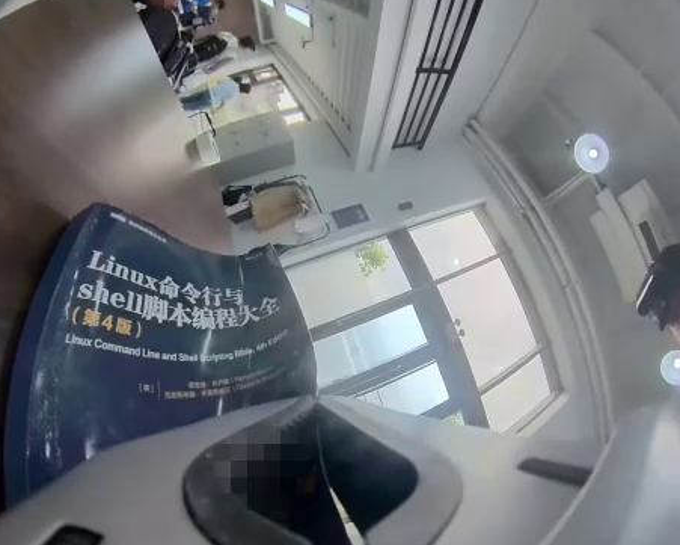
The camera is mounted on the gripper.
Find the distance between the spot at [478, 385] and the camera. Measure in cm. 274.0 centimeters.
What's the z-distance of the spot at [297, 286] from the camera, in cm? 295.5 centimeters.
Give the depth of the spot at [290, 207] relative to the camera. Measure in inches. 107.4 inches.
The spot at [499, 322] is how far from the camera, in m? 3.077 meters.
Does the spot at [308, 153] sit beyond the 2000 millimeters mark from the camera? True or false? True.
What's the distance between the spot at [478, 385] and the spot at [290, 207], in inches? 136.9 inches.
